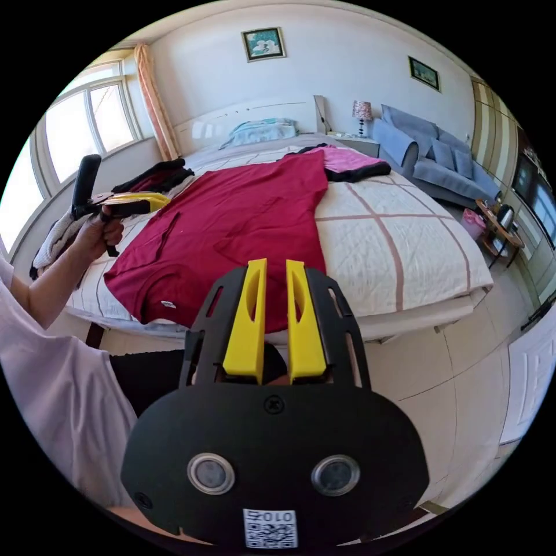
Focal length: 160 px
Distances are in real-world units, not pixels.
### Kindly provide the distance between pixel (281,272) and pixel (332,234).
about 111 mm

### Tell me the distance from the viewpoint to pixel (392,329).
about 267 mm

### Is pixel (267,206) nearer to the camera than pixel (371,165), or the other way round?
pixel (267,206)

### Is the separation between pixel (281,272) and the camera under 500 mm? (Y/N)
Y

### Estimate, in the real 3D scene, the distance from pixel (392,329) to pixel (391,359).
about 541 mm

